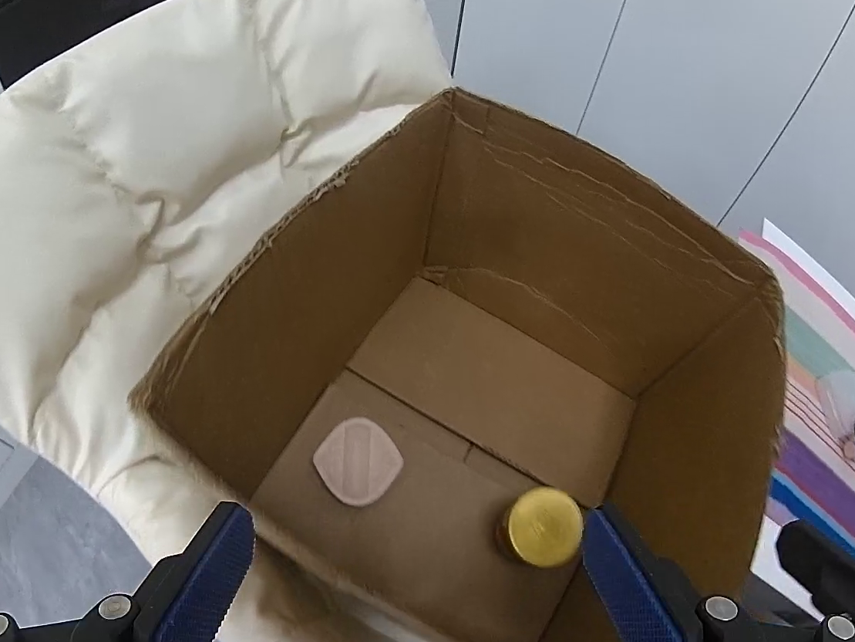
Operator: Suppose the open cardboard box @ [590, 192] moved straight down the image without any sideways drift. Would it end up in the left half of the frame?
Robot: No.
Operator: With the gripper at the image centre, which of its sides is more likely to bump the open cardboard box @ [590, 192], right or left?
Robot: Right.
